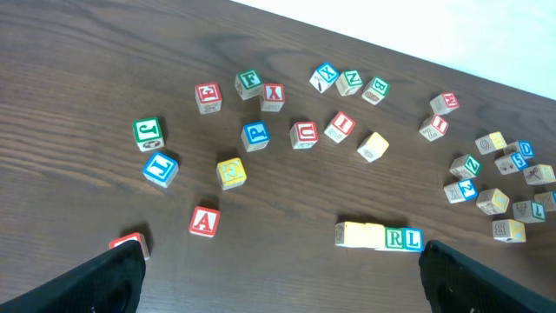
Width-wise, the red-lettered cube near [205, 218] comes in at 3.0 cm.
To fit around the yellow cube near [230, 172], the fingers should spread 3.4 cm.
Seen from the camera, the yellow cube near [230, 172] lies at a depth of 35.8 cm.
